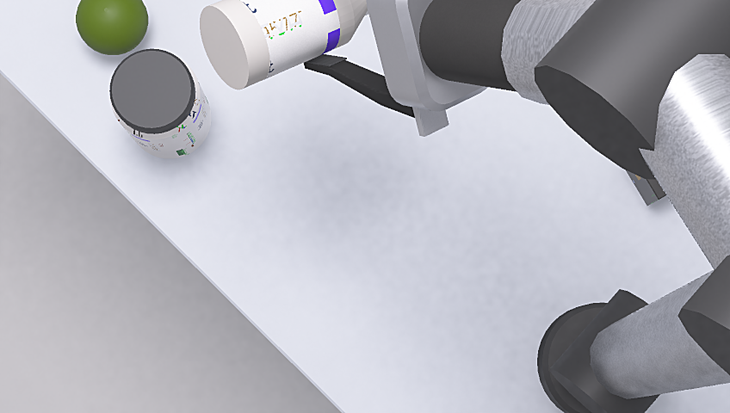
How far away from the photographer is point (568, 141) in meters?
1.078

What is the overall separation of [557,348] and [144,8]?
0.419 meters

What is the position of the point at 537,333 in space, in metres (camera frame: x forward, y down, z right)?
(1.058, 0.101, 0.138)

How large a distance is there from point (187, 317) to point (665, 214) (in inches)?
36.85

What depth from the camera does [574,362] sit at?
3.060ft

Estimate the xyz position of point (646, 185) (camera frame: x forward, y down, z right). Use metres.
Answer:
(1.045, -0.017, 0.222)

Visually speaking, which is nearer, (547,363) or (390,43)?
(390,43)

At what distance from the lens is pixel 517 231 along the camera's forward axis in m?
1.068

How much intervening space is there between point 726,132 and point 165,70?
53.4 centimetres

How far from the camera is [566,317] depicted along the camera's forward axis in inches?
40.41

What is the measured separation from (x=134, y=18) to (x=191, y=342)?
2.903 feet

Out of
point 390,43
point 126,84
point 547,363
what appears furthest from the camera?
point 547,363

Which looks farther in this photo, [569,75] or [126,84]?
[126,84]

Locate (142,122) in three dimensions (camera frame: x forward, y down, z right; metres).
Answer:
(0.955, -0.061, -0.161)

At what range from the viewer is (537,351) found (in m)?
1.056

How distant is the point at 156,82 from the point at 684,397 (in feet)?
1.581

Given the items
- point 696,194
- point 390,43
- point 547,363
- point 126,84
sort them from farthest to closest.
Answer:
1. point 547,363
2. point 126,84
3. point 390,43
4. point 696,194

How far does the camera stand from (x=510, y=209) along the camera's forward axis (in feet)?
3.510

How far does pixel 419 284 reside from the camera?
1060 millimetres

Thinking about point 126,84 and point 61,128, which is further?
point 61,128

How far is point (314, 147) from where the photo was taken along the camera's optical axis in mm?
1073

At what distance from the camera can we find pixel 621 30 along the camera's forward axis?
538mm

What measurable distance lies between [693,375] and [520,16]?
20.0cm
